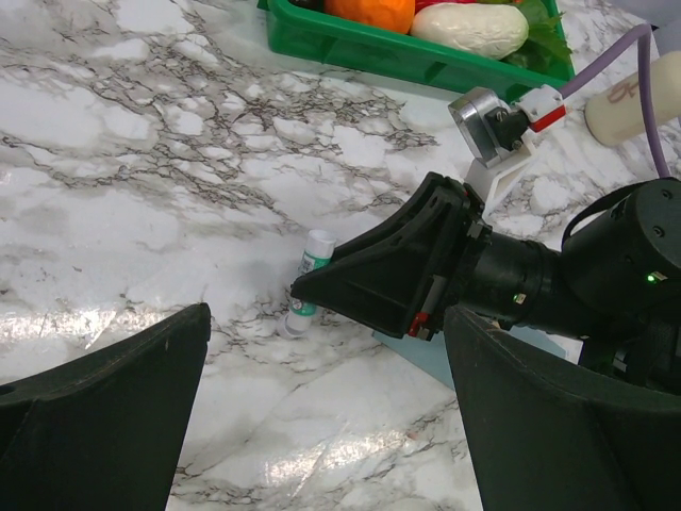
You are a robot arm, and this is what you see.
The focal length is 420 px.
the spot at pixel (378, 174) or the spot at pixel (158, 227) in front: The spot at pixel (158, 227)
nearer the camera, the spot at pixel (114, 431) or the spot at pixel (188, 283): The spot at pixel (114, 431)
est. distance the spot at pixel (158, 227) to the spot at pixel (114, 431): 24.3 centimeters
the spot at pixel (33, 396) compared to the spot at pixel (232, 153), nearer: The spot at pixel (33, 396)
